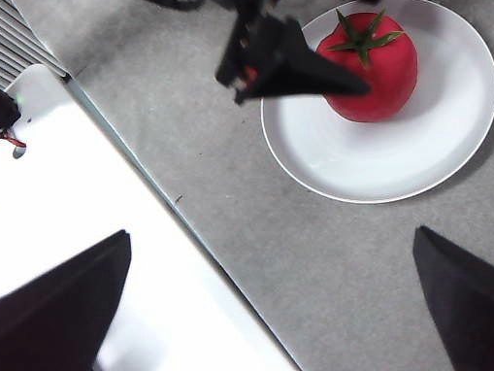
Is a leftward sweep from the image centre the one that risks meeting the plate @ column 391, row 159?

No.

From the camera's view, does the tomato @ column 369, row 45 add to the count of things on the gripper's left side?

No.

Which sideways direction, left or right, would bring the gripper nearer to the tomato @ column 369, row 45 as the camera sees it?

Right.

